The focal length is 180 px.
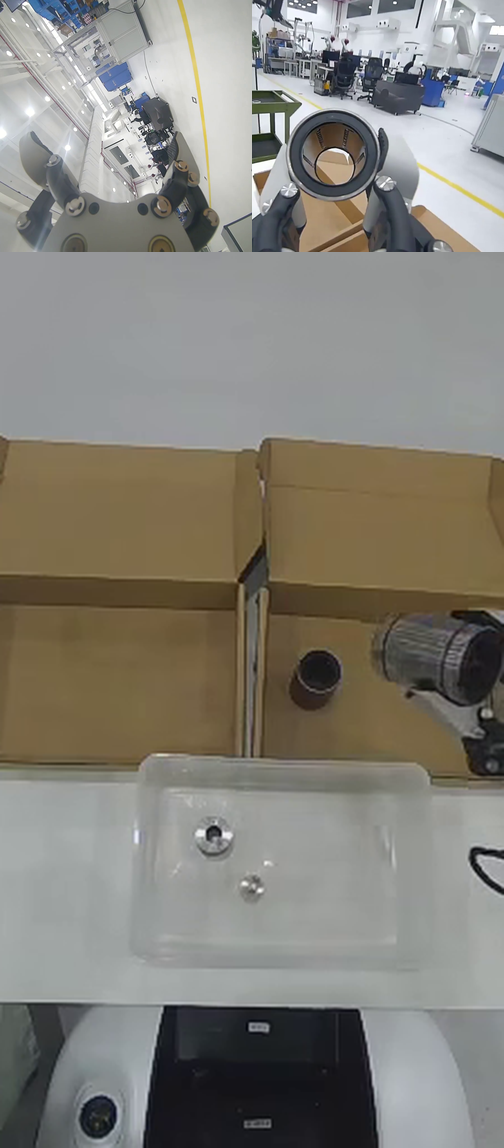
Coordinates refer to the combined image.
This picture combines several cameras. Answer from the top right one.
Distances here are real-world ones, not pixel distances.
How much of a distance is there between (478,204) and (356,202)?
64.73 inches

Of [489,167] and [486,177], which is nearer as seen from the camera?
[486,177]

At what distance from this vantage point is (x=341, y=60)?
4.269 meters

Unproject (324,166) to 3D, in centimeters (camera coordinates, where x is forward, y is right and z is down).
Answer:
(62.6, -19.7, 14.6)

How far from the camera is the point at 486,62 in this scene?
7.181 metres

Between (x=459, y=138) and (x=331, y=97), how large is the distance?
3.029 meters

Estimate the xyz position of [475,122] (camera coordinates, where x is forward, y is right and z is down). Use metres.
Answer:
(4.703, 2.282, -0.060)

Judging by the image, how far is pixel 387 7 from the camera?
735.6 centimetres

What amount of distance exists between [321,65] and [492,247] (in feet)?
15.140

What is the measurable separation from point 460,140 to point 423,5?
18.057 feet

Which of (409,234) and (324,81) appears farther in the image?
(324,81)

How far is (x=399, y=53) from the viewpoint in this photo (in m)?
4.504

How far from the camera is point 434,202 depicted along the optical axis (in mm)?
1604

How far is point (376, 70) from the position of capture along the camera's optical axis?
4494 millimetres

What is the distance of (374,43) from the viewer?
7527 millimetres

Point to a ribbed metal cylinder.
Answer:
(334, 191)

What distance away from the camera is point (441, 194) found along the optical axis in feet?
5.683
